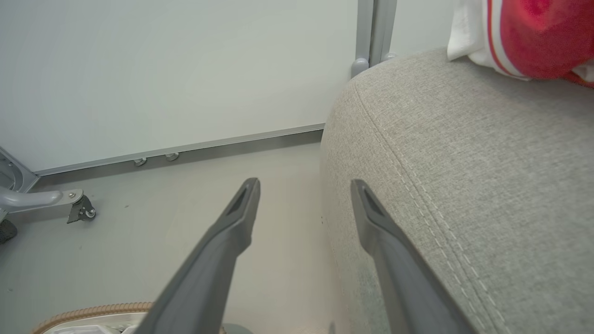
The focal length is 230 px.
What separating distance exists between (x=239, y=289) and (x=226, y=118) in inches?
16.52

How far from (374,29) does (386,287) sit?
572mm

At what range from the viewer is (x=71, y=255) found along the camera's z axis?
0.549 metres

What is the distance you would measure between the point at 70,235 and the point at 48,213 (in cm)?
14.4

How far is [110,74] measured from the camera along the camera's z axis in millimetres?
489

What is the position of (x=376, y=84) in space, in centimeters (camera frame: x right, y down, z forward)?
(8.1, -10.5, 23.4)

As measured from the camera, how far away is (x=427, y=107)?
0.586 feet

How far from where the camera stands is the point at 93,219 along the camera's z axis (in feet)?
2.041

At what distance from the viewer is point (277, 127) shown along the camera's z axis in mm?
633

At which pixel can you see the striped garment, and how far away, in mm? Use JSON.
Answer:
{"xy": [533, 37], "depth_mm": 126}

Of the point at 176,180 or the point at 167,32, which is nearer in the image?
the point at 167,32

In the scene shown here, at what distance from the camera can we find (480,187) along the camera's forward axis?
0.126 meters

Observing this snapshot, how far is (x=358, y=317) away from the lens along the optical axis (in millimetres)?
200

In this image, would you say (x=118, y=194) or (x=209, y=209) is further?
(x=118, y=194)

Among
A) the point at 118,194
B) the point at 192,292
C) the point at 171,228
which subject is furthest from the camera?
the point at 118,194

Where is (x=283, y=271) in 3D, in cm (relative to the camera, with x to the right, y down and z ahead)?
(-3.0, 18.0, 46.8)

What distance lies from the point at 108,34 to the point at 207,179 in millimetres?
393

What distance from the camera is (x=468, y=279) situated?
11.0 centimetres
